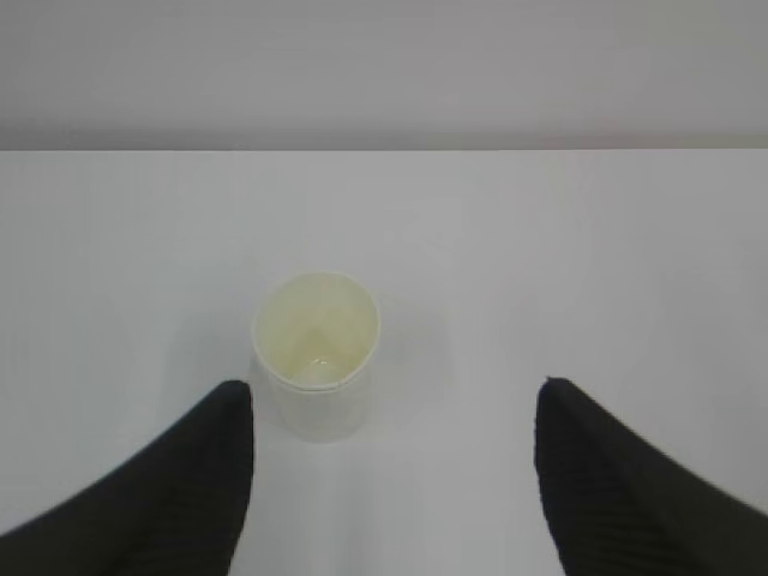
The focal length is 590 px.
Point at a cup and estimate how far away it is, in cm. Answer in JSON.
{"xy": [316, 330], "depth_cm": 36.9}
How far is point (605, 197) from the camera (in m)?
0.524
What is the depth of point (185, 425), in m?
0.097
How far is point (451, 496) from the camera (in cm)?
34.6
